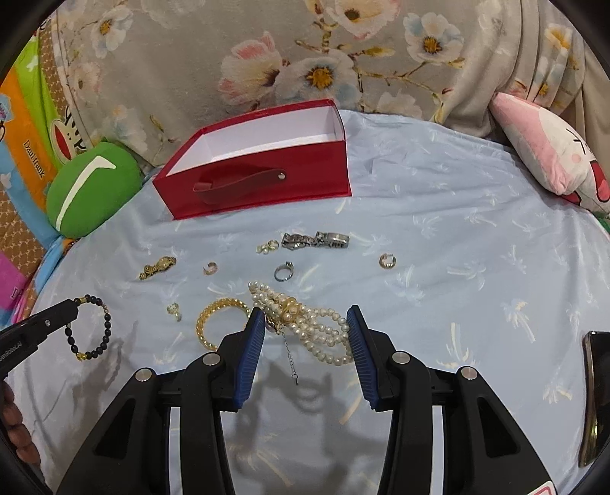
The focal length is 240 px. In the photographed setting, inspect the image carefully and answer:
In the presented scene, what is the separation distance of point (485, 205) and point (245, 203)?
0.390 m

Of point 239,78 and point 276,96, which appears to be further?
point 276,96

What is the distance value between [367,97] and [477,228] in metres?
0.462

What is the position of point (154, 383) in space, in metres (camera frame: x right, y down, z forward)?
(-0.052, 0.044, 0.061)

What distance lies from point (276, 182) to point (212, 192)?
0.313 feet

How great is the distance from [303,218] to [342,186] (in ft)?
0.268

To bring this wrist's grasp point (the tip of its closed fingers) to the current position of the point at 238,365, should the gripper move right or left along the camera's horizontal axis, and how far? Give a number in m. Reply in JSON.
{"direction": "left", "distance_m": 0.025}

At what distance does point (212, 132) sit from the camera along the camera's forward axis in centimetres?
49.0

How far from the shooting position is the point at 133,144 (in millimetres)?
536

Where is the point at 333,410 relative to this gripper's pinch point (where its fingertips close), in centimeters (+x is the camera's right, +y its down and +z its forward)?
(1.9, 7.7, 1.7)

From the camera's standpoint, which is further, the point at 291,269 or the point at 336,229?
the point at 336,229

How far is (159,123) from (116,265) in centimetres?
45.1

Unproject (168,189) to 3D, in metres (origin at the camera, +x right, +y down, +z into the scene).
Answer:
(-0.234, -0.113, 0.342)

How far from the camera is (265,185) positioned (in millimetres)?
334

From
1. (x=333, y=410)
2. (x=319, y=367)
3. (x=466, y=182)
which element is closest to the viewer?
(x=333, y=410)

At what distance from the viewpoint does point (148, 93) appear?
0.424m

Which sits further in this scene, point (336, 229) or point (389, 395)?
point (336, 229)

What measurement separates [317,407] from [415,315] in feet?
0.381

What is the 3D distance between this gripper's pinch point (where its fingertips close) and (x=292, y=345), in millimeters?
75

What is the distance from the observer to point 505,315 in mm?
166

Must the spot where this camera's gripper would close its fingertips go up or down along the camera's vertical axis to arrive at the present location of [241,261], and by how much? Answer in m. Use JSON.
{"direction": "up", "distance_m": 0.030}

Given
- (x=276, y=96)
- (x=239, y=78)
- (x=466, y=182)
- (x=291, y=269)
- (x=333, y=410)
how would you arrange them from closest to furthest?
(x=333, y=410)
(x=291, y=269)
(x=466, y=182)
(x=239, y=78)
(x=276, y=96)

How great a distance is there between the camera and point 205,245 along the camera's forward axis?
31.5 cm

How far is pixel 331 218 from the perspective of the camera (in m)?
0.313

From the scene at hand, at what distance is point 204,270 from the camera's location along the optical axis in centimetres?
27.7

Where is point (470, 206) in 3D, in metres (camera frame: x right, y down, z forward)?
(0.253, -0.077, 0.295)

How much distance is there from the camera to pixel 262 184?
1.081 feet
